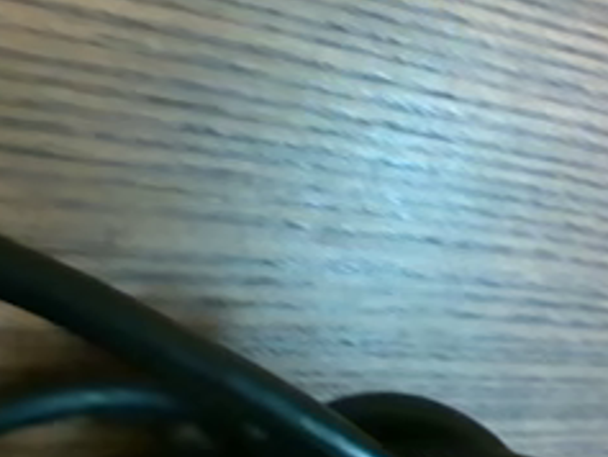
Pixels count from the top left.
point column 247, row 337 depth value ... 11.8 centimeters.
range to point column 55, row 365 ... 10.0 centimeters.
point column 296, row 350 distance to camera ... 12.4 centimeters.
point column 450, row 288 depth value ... 13.9 centimeters.
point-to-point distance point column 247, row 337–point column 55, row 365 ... 2.9 centimeters.
